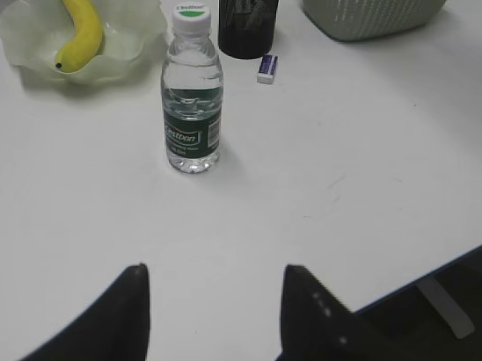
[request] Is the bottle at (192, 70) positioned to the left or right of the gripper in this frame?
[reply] left
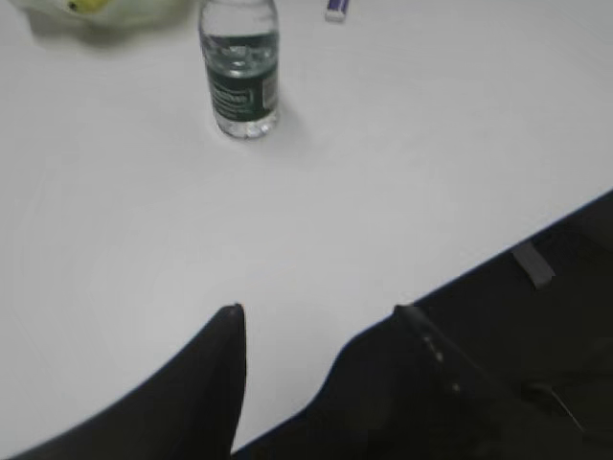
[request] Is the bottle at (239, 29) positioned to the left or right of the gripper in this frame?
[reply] left
